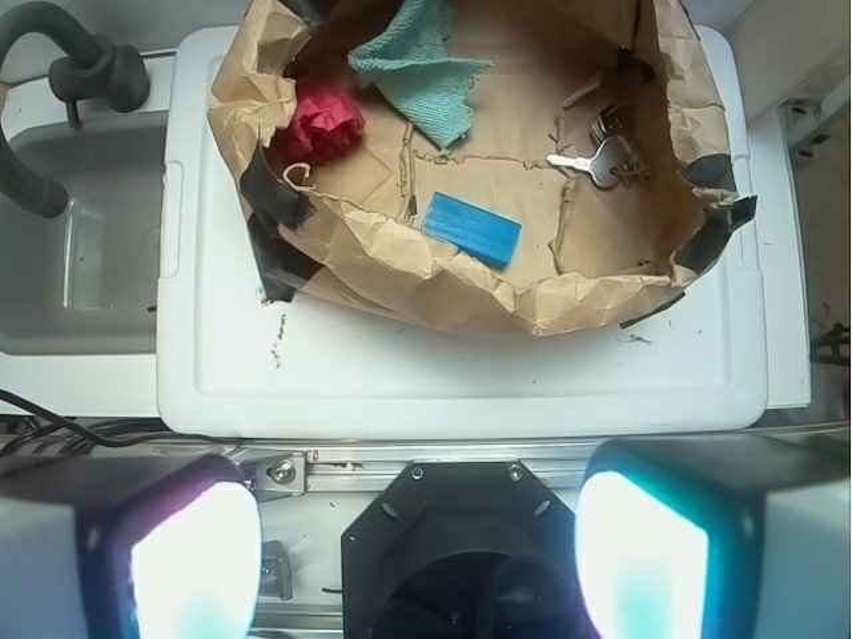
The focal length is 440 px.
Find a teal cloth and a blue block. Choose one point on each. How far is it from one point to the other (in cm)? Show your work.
Teal cloth: pixel (420, 68), depth ≈ 27.0 cm
Blue block: pixel (470, 226), depth ≈ 28.7 cm
Difference in the image plane ≈ 10.2 cm
Depth difference = 28.7 - 27.0 = 1.7 cm
Total distance = sqrt(difference in the image plane^2 + depth difference^2) = sqrt(10.2^2 + 1.7^2) = 10.3 cm
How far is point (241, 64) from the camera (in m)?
0.202
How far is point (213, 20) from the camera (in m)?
0.308
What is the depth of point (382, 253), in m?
0.188
